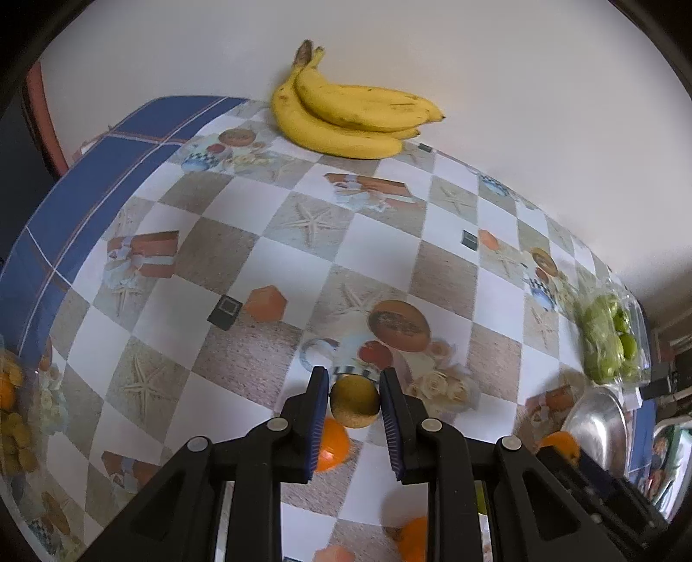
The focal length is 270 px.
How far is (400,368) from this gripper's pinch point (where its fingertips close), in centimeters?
7.5

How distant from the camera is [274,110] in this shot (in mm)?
246

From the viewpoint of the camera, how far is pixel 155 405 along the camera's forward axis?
0.15 meters

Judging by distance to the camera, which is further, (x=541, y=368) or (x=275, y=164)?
(x=275, y=164)

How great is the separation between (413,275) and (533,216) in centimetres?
25.9

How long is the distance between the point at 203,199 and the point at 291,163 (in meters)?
0.10

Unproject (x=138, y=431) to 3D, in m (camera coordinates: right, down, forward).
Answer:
(-0.159, 0.095, 0.133)

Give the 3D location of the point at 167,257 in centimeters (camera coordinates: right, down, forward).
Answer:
(-16.1, -4.1, 19.0)

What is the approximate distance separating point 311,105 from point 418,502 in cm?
39.8

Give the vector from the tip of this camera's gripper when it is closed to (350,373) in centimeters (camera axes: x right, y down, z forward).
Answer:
(0.0, 1.5, 5.5)

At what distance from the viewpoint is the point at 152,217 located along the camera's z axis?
7.96 inches

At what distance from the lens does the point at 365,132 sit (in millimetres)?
260

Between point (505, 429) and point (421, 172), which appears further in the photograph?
point (421, 172)

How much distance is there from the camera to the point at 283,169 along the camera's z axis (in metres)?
0.25

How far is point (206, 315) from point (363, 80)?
0.36 metres

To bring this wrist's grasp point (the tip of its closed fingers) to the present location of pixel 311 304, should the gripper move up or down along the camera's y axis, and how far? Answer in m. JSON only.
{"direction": "up", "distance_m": 0.034}

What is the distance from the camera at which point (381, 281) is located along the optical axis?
0.22 m

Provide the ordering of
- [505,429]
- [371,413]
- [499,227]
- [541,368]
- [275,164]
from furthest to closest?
[499,227] > [275,164] > [541,368] > [505,429] > [371,413]

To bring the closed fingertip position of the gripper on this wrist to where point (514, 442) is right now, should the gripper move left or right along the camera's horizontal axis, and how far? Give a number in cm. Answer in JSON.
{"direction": "right", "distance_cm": 4.8}

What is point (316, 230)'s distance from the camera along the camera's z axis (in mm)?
227

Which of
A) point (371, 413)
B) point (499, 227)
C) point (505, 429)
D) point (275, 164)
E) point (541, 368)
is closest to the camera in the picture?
point (371, 413)

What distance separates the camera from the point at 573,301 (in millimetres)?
271

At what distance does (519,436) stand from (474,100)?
40.2 centimetres

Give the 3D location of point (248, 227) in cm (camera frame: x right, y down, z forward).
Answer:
(-9.1, -6.8, 21.6)

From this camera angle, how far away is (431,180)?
0.29m

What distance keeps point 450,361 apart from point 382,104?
282mm
